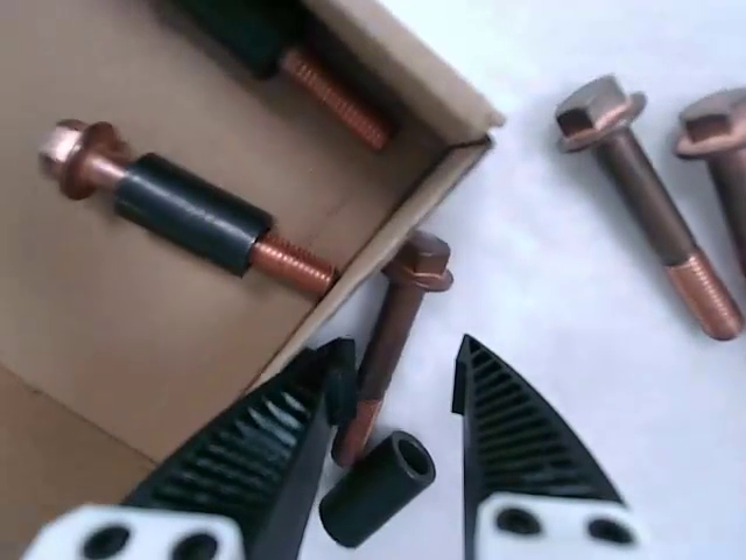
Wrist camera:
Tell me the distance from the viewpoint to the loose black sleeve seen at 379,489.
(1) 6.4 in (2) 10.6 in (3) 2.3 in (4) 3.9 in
1
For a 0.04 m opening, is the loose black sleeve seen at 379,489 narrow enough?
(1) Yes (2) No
1
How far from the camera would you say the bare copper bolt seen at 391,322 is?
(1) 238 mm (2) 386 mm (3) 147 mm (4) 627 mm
3
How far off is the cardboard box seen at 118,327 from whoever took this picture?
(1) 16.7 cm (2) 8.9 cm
1
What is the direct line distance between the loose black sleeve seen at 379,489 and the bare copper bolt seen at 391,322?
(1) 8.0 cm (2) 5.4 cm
2
